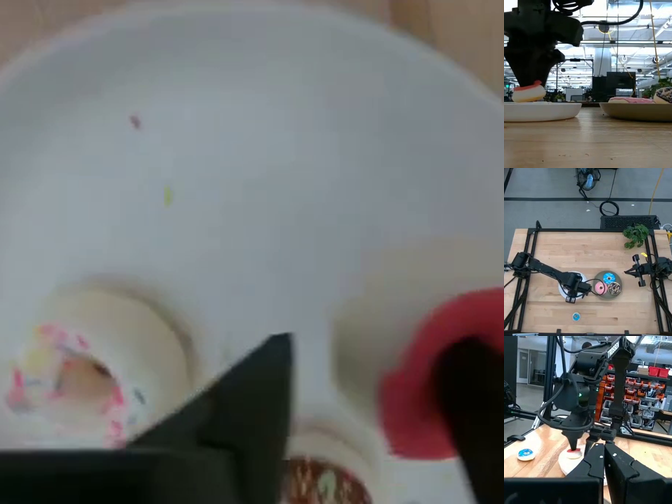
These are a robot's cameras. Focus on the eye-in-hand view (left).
Measure the sideways offset of the red donut at (x=431, y=352) from the jaws. [mm] Spell it out. Right: fourteen millimetres
